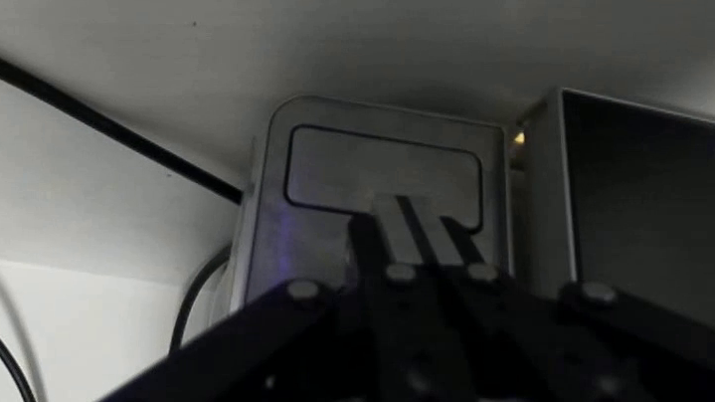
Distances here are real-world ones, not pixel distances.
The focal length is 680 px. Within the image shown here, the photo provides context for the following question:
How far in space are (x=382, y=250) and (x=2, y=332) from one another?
40.1cm

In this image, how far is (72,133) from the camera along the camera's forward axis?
0.280 meters

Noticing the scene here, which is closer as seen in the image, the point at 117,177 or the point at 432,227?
the point at 432,227

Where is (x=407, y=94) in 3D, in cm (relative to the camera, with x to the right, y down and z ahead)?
(1.7, -3.7, 23.8)

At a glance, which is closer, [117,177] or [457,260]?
[457,260]

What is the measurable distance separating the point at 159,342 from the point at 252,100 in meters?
0.284

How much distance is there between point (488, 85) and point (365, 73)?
0.041 meters

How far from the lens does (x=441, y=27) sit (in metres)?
0.204

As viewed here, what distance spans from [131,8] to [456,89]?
4.32 inches

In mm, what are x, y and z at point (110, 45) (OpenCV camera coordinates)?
(-83, -53, 219)

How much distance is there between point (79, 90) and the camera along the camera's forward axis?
246 millimetres

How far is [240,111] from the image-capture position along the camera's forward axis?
0.254 meters

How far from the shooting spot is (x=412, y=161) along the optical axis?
215 mm

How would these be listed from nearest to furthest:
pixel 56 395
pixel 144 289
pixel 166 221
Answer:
pixel 166 221, pixel 56 395, pixel 144 289

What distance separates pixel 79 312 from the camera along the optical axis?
46.5 centimetres

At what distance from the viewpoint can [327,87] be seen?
0.777 feet

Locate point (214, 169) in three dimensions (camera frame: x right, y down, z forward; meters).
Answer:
(-0.065, -0.014, 0.301)

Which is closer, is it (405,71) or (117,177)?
(405,71)

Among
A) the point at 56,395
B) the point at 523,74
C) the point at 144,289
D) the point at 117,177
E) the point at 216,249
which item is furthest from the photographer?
the point at 144,289

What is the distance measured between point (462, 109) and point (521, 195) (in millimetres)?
39

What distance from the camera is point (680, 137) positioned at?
210 millimetres

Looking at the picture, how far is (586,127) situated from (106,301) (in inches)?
14.74

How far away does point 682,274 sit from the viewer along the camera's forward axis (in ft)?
0.646
